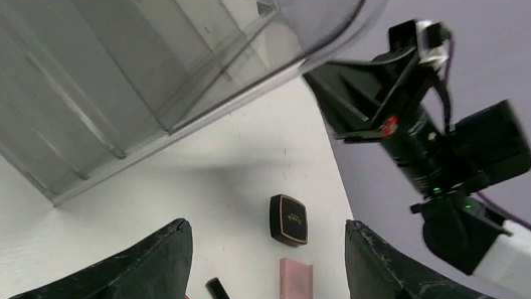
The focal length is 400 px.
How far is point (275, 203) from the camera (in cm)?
56.3
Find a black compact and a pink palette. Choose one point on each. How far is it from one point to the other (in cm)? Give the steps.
Black compact: pixel (289, 219), depth ≈ 56.1 cm
Pink palette: pixel (296, 287), depth ≈ 54.6 cm
Gap in the image plane ≈ 9.2 cm
Depth gap = 56.1 - 54.6 = 1.5 cm
Distance = √(gap in the image plane² + depth gap²) = √(9.2² + 1.5²) = 9.3 cm
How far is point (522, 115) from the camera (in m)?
0.65
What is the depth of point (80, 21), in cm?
21.3
